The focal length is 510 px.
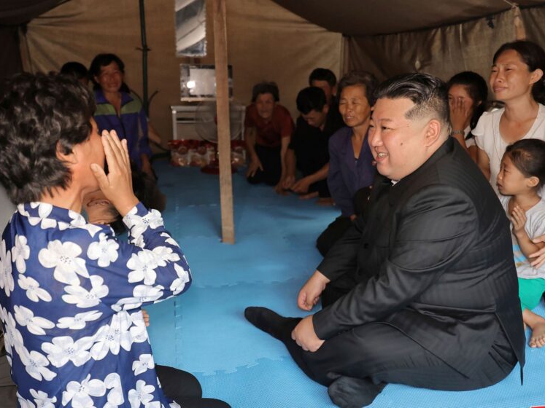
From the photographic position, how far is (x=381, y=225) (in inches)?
79.1

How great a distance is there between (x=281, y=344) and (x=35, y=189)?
1.50 meters

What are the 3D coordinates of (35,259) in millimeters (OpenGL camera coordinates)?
(-519, -121, -1121)

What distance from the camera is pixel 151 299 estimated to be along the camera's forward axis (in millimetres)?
1240

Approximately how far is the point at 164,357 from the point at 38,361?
115 centimetres

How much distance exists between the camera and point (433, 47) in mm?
4539

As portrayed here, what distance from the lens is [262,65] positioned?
6745 mm

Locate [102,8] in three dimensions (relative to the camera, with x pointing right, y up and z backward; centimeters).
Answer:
(-208, 239, -626)

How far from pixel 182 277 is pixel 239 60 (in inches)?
229

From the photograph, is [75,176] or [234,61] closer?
[75,176]

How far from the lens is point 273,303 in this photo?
2.76 m

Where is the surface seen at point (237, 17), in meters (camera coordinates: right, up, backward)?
(-0.45, 2.37, -6.54)

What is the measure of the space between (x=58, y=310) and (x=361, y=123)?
2.54 meters

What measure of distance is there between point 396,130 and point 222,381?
3.97ft

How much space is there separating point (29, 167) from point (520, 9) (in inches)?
133

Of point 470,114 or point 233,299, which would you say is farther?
point 470,114

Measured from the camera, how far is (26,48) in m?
6.01

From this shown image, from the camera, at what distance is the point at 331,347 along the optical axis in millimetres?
1963

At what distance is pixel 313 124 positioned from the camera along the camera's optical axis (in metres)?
4.91

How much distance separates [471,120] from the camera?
3.47m

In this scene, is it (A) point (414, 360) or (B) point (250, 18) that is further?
(B) point (250, 18)

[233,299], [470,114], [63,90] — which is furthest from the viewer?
[470,114]

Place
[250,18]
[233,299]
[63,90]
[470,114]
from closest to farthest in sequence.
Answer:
[63,90], [233,299], [470,114], [250,18]
